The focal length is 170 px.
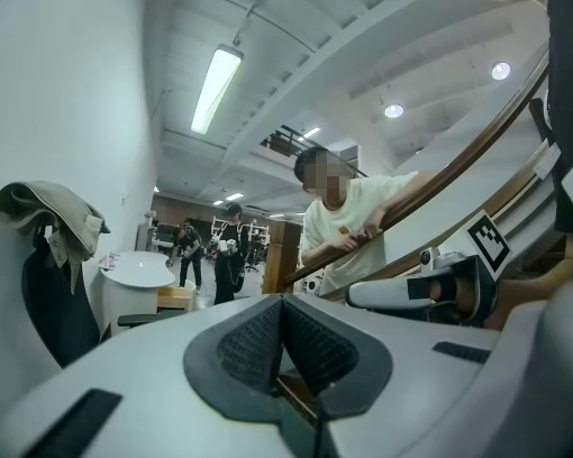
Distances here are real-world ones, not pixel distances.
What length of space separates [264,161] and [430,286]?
11.378ft

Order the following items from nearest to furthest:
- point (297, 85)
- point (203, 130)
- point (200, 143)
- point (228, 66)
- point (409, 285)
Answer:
point (409, 285), point (228, 66), point (297, 85), point (203, 130), point (200, 143)

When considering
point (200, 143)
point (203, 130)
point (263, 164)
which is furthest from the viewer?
point (263, 164)

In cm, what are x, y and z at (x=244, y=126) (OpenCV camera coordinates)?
(-59.6, -145.4, 210.9)

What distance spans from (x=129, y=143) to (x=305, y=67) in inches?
65.93

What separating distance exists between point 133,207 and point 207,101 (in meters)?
1.589

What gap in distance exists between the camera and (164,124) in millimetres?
1984

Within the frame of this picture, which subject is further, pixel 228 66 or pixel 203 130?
pixel 203 130

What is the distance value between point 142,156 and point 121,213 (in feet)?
2.449

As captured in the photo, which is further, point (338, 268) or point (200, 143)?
point (200, 143)

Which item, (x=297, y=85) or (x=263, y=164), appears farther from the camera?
(x=263, y=164)

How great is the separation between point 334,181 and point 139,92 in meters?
1.643

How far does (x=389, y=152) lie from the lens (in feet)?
16.961

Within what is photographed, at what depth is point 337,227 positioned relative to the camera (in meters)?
0.854

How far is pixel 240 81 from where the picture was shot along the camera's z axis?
1.305 meters

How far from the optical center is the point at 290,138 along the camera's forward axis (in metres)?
3.796

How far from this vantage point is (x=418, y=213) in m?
1.711

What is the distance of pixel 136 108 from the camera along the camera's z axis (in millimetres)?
905

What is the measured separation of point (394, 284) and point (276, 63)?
178.4cm

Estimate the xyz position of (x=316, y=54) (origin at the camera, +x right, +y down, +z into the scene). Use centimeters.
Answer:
(25.4, -137.7, 94.1)

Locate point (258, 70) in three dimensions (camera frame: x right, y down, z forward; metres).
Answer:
(-0.246, -1.460, 1.168)

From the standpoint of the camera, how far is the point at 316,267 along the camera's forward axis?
0.909 m

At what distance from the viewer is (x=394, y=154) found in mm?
5236
